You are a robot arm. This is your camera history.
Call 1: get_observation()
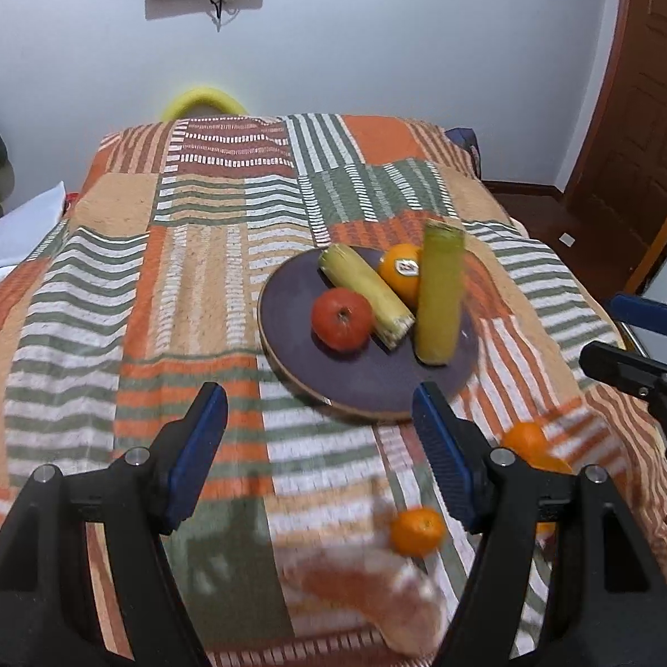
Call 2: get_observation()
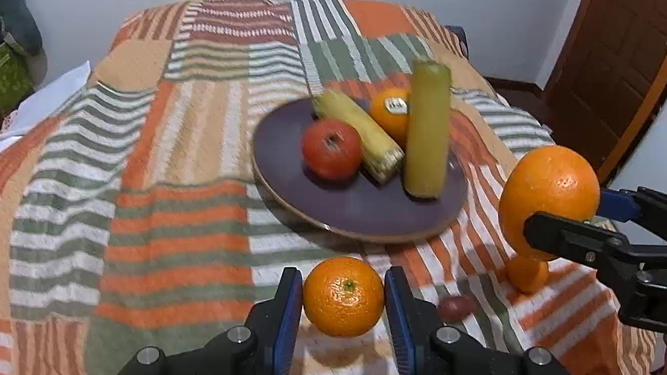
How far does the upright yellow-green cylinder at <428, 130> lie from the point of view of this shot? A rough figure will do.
Roughly 24 cm.
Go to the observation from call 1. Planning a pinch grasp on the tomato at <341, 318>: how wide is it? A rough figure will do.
That'd be about 5 cm.
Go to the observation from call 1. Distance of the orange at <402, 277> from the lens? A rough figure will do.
The depth is 28 cm.
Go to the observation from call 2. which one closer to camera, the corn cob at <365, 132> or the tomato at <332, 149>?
Should be the tomato.
